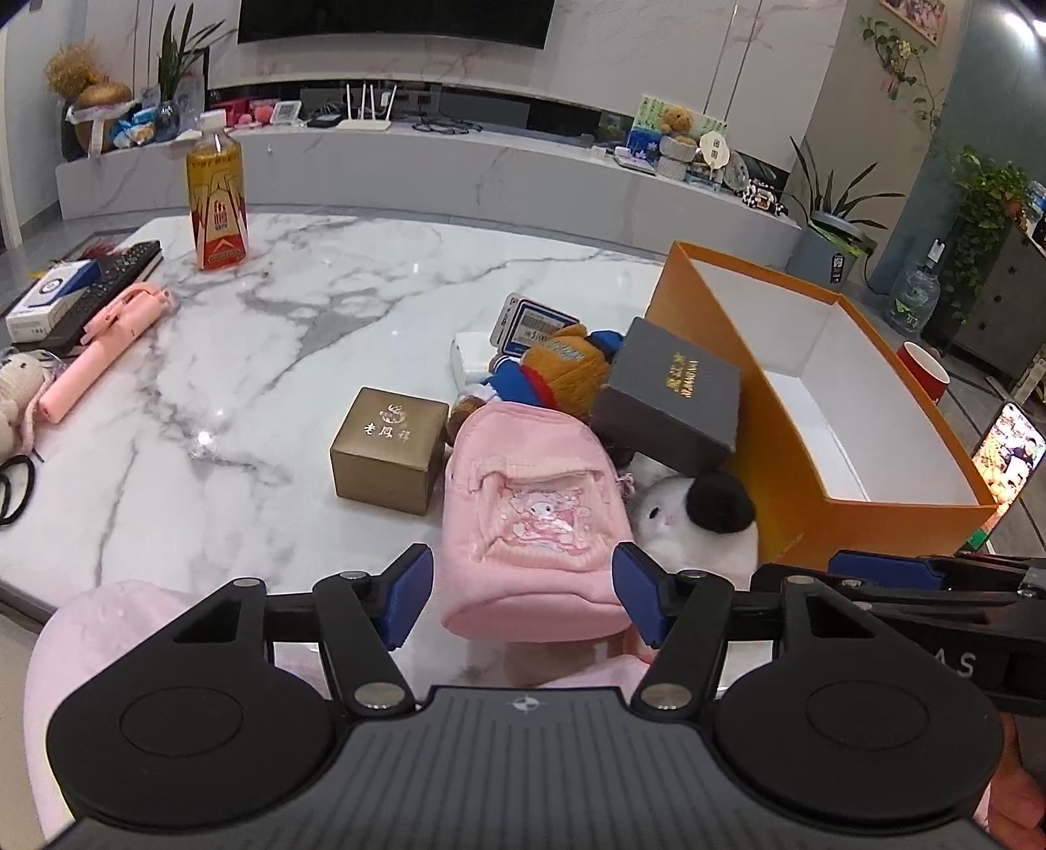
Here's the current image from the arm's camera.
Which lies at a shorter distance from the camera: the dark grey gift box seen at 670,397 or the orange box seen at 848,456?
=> The dark grey gift box
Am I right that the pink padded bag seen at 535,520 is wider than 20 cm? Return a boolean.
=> False
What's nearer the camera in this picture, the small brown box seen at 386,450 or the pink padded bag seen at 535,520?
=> The pink padded bag
